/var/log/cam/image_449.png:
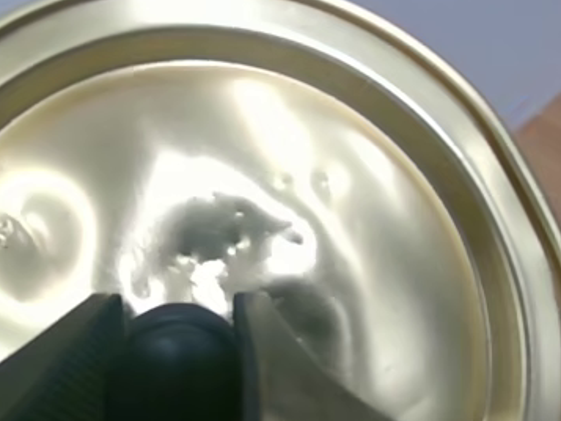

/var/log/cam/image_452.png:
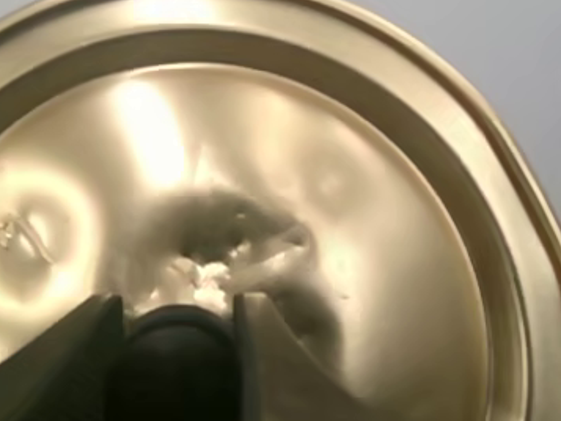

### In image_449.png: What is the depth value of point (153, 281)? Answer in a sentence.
The estimated depth of point (153, 281) from the camera is 15.2 cm.

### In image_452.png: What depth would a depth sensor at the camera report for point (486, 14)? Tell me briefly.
The camera sees point (486, 14) at a depth of 40.2 cm.

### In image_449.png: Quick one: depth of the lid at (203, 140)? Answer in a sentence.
Along the camera's viewing axis, the lid at (203, 140) is 15.6 cm out.

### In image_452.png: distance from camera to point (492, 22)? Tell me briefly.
Point (492, 22) lies at roughly 40.3 cm from the camera.

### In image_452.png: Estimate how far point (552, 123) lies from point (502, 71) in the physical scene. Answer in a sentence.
The direct distance between point (502, 71) and point (552, 123) works out to 5.3 cm.

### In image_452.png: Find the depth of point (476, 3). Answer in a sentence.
As far as I can tell, point (476, 3) is 39.9 cm from the camera.

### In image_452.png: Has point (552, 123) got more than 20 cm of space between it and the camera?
yes

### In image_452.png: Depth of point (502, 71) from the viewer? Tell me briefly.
Point (502, 71) is at a depth of 41.2 cm.

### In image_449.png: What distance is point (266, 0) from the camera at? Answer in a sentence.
From where the picture was taken, point (266, 0) is about 15.0 cm away.

